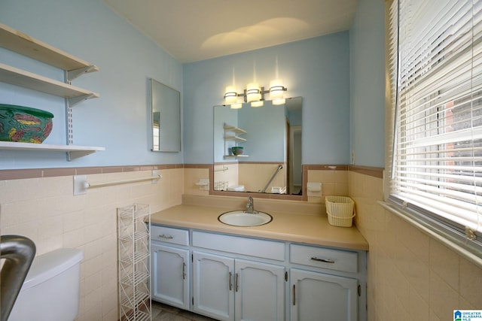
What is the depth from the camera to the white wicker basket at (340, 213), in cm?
147.7
